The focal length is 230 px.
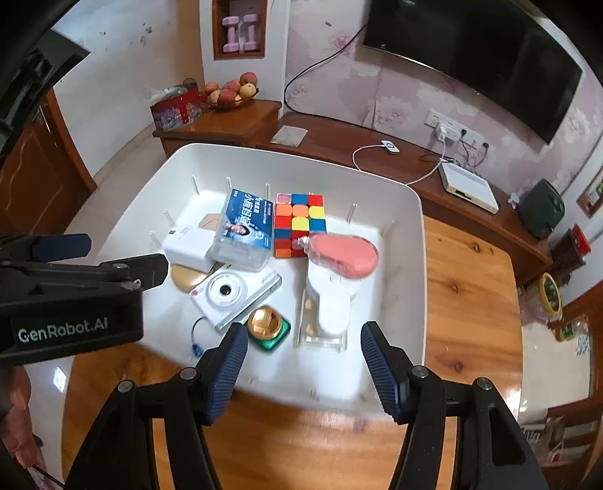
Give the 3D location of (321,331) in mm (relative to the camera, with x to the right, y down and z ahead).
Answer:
(14, 55, 192)

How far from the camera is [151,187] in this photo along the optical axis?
21.4 centimetres

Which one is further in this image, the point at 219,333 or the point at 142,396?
the point at 219,333

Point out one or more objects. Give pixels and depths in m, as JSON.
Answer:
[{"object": "gold-topped green trinket", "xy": [268, 327], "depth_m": 0.193}]

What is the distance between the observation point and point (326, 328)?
18.9 centimetres

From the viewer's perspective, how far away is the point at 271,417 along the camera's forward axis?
189 mm

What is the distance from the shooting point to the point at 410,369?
0.259ft

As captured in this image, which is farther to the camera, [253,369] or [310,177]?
[310,177]

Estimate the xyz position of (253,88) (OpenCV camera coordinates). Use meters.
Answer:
(-0.220, -0.765, 0.764)

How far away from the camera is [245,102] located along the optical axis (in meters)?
0.807

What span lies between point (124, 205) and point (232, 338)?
1546 mm

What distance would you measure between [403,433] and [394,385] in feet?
0.625

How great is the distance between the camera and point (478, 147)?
832 mm

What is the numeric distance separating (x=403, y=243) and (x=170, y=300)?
0.271 metres

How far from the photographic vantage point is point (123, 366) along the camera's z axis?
18.8cm

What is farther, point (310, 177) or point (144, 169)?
point (144, 169)

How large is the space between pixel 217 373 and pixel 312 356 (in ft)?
0.518

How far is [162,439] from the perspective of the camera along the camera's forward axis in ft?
0.518
